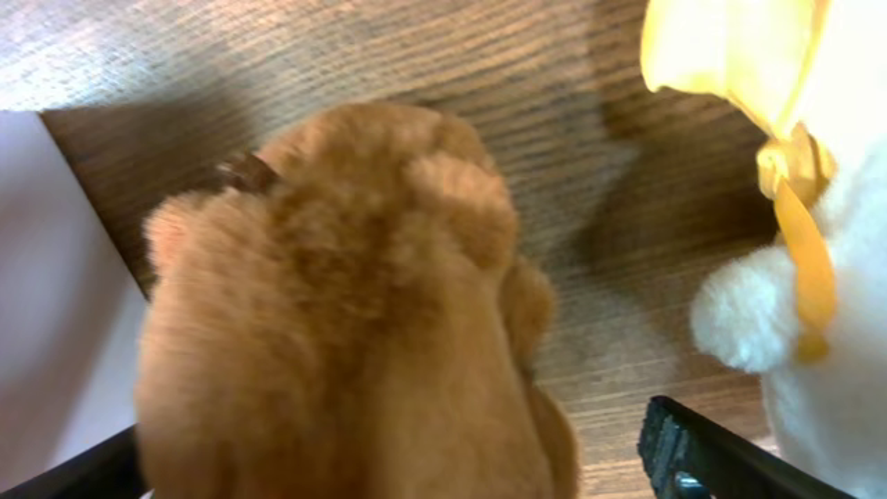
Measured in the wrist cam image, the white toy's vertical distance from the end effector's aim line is 2.7in up.
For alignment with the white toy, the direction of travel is right.
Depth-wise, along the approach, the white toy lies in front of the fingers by 0.6in.
